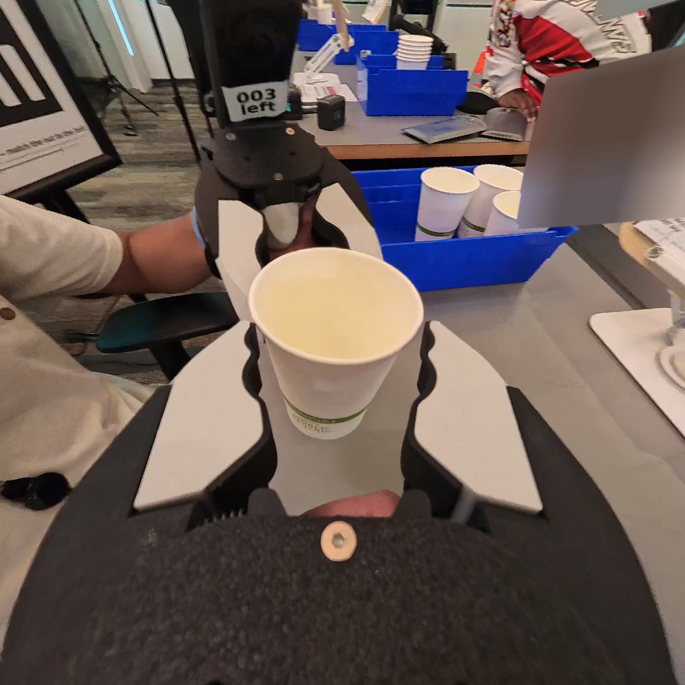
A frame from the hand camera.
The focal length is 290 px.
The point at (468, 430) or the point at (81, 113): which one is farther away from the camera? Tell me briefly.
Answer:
The point at (81, 113) is further.
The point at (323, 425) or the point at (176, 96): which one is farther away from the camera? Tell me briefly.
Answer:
The point at (176, 96) is further.
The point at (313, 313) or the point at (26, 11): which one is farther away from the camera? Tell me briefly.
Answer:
The point at (26, 11) is further.
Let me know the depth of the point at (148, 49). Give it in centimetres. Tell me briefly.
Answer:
Its depth is about 363 cm.
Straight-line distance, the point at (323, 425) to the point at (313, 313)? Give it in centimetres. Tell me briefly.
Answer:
Somewhere around 7 cm.
